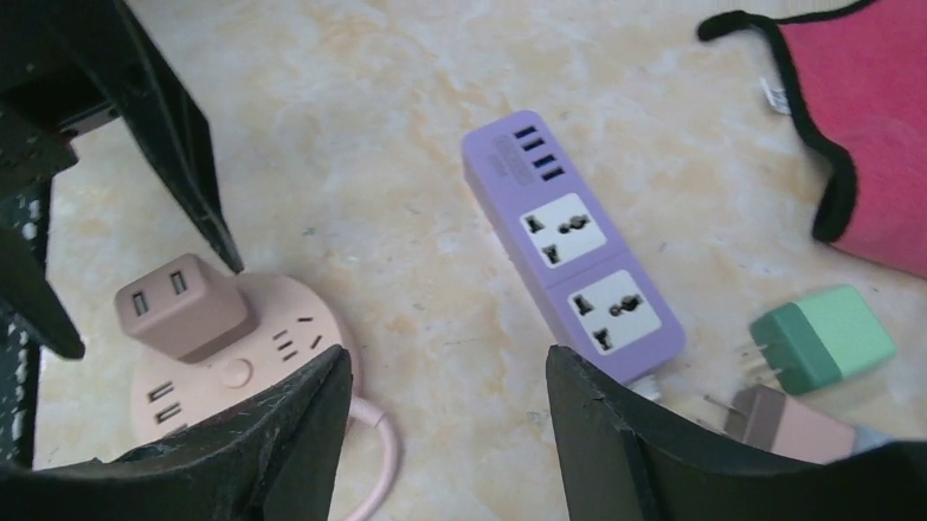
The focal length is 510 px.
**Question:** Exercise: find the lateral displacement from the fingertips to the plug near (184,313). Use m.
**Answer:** The TCP must translate sideways to align with the plug near (184,313), by 0.116 m to the left.

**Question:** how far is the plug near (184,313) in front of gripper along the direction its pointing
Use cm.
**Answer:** Along where the gripper points, the separation between its tips and the plug near (184,313) is 5.1 cm.

